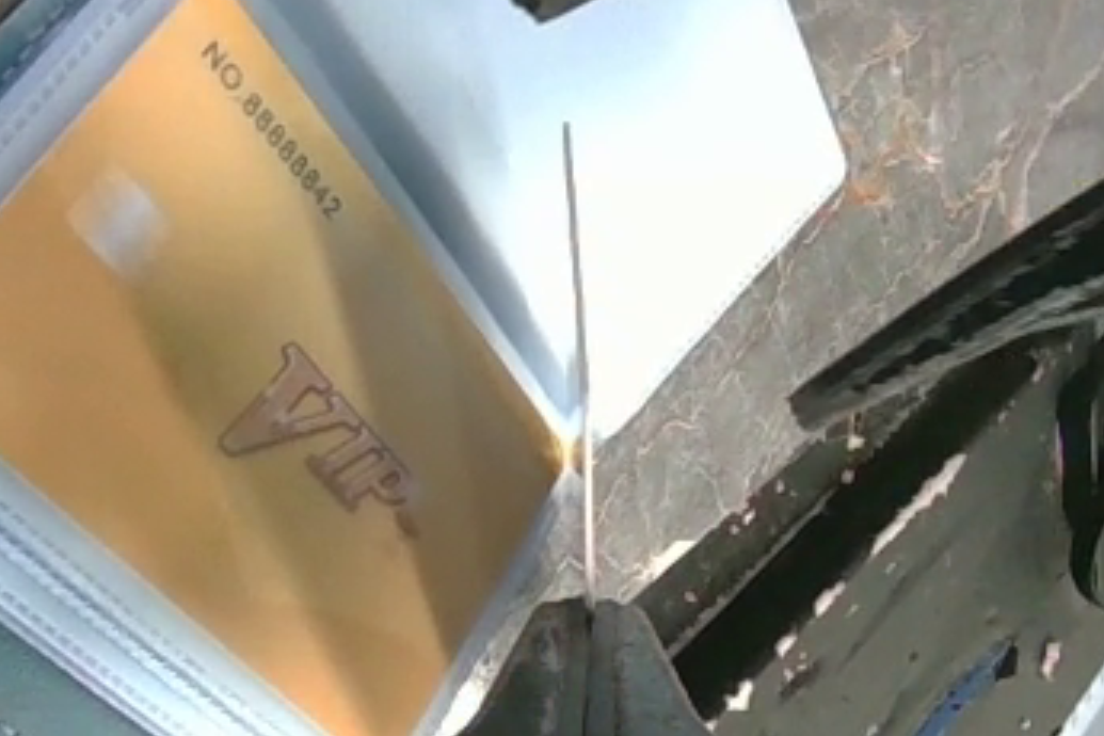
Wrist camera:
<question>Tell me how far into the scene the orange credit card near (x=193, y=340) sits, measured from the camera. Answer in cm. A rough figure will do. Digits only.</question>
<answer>15</answer>
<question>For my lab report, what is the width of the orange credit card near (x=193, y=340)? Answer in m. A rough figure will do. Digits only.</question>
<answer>0.05</answer>
